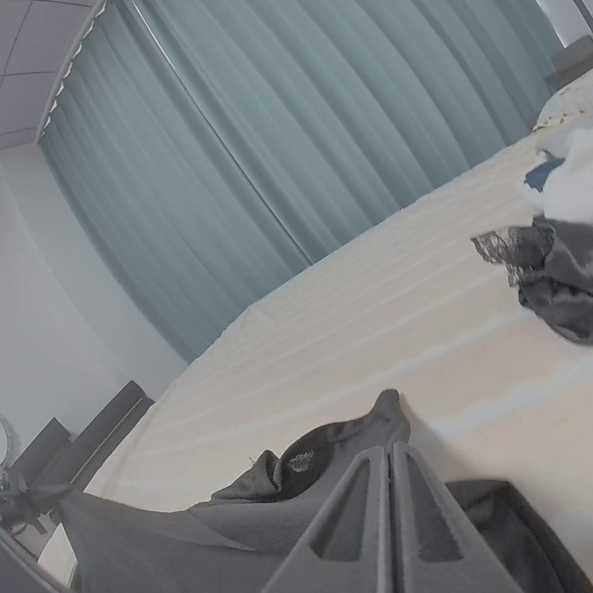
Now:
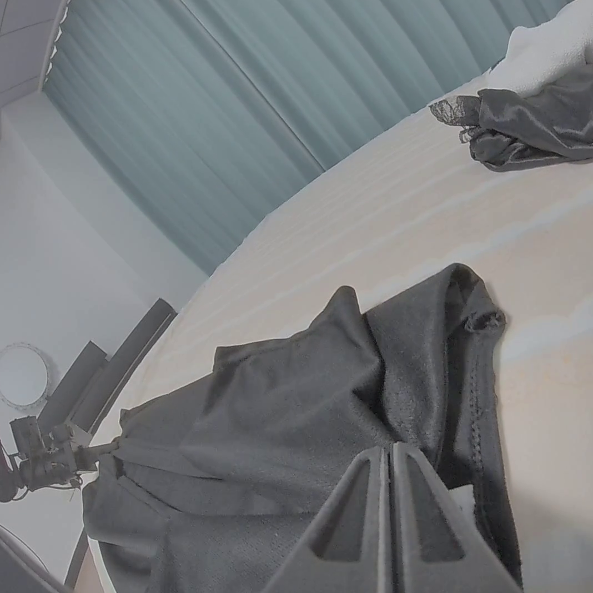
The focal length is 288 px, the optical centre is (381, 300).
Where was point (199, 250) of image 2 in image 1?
[177, 333]
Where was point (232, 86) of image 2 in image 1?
[221, 171]
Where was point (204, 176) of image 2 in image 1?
[187, 259]
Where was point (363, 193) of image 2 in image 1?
[362, 323]
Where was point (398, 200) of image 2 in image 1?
[421, 360]
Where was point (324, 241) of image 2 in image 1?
[316, 396]
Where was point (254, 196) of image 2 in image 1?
[237, 284]
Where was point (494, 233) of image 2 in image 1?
out of view
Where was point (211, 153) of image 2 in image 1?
[195, 237]
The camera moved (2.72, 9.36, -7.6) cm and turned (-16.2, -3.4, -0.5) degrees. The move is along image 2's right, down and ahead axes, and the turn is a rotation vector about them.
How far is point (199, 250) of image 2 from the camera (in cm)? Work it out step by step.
In image 1: (177, 333)
Lens distortion: too large to triangulate
Estimated depth ≈ 218.7 cm
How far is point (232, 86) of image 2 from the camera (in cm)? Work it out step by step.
In image 1: (221, 171)
Lens distortion: too large to triangulate
Estimated depth ≈ 122.9 cm
